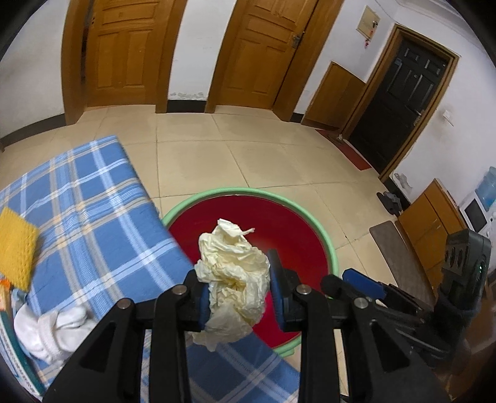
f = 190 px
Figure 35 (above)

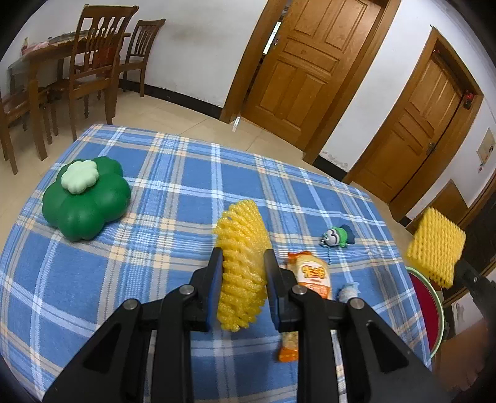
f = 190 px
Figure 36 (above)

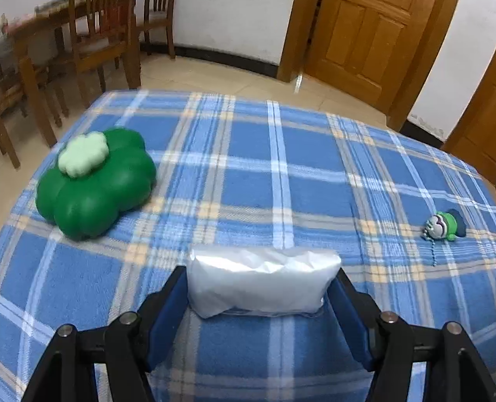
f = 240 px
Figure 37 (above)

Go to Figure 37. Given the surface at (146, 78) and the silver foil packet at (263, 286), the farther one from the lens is the surface at (146, 78).
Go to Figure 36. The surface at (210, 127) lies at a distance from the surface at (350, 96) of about one hundred twenty-four centimetres.
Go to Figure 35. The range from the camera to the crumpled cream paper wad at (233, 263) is nine centimetres.
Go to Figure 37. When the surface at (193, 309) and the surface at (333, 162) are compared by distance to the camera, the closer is the surface at (193, 309).
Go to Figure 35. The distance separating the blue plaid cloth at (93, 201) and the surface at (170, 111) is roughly one hundred fifty-seven centimetres.
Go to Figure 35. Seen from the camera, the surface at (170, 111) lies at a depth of one hundred forty-two centimetres.
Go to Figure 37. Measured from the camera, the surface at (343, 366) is ten centimetres away.
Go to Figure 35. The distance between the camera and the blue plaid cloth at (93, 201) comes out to eighteen centimetres.
